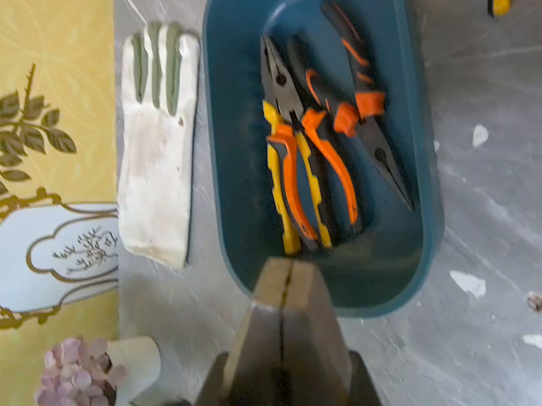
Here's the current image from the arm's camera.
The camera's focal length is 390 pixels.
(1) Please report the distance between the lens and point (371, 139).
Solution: About 0.271 m
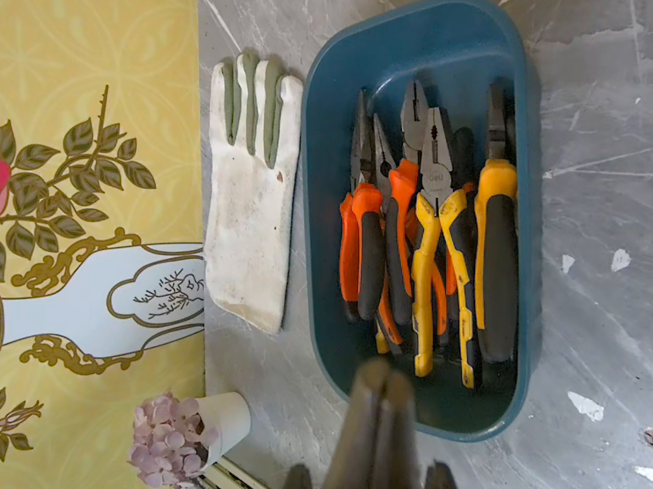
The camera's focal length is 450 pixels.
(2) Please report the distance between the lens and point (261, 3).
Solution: About 0.441 m
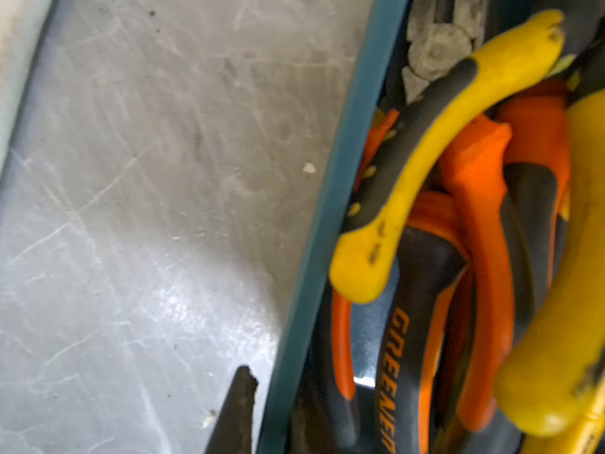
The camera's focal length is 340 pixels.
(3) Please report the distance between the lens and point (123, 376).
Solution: About 0.146 m
